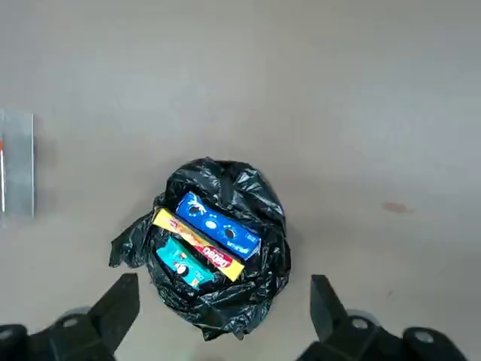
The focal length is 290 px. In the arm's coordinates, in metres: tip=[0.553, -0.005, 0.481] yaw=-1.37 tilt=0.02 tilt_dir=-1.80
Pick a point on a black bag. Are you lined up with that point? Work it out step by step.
Black bag: pixel (214, 256)
Spot straight below the gripper: (238, 181)
Offset right in the picture ≈ -0.045 m
Offset up in the picture ≈ -0.143 m
Picture right, in the arm's axes = (cos(yaw), sin(yaw)) = (cos(-1.37), sin(-1.37)) = (0.199, -0.980)
Picture up, in the arm's axes = (-sin(yaw), cos(yaw)) = (0.980, 0.199)
Move = offset right · picture right + offset up · picture up = -0.045 · (0.199, -0.980) + (-0.143) · (0.980, 0.199) = (-0.149, 0.016) m
New position = tip + move = (0.553, -0.005) + (-0.149, 0.016) = (0.404, 0.011) m
Distance to move = √((-0.149)² + 0.016²) = 0.150 m
Lined up (within 0.02 m)? 0.150 ≥ 0.02, so no
